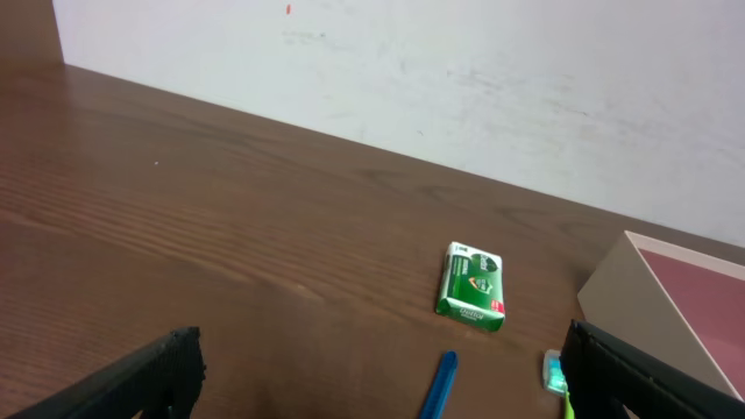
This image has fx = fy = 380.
Tell me if the green packet is further right than the fingers.
(A) Yes
(B) No
(A) Yes
lateral offset of the box @ [660, 297] from the gripper fingers?
(A) 221mm left
(B) 221mm right
(B) 221mm right
How far does the arm still need to advance before the fingertips are even with the box @ [660, 297]?
(A) 80mm
(B) 160mm
(B) 160mm
Is the green packet beyond where the jaws end up after a 100mm advance along their pointing direction?
(A) No
(B) Yes
(B) Yes
